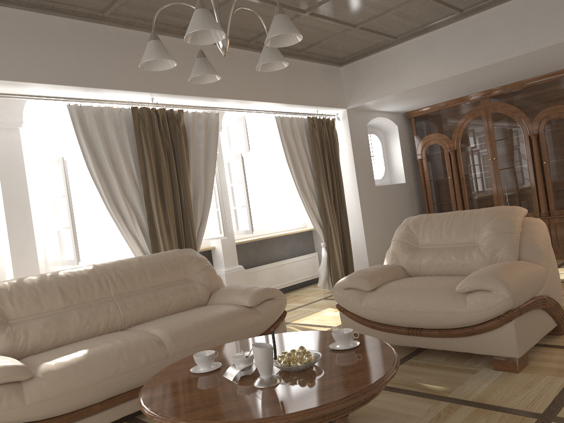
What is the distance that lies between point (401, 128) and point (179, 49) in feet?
12.8

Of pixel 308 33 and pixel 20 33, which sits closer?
pixel 20 33

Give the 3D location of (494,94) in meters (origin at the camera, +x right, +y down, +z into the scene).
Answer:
(2.81, -1.55, 6.46)

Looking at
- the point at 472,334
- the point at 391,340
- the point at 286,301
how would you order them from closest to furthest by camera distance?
the point at 472,334, the point at 391,340, the point at 286,301

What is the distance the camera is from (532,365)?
2.81m

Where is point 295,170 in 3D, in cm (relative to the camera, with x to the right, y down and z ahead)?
(16, -49, 586)

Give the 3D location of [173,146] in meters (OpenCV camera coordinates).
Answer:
(-1.03, -0.62, 4.64)

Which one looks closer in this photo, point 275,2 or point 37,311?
point 37,311

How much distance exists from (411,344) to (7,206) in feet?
10.8

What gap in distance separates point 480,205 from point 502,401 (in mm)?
4772

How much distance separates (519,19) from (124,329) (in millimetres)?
4643

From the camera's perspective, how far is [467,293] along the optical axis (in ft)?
9.67

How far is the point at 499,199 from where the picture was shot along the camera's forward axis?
658 cm

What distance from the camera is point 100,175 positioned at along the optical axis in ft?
13.6

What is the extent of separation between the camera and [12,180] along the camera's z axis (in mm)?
3997

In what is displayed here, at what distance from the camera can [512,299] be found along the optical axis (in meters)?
2.71

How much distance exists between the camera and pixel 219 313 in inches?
129

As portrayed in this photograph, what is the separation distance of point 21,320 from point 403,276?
8.54 feet

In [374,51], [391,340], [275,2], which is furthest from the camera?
[374,51]

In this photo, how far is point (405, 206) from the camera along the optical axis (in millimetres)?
7212

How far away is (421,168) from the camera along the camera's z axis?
7.32 meters

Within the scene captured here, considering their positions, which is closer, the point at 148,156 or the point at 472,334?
the point at 472,334

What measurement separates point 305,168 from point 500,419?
13.6 ft
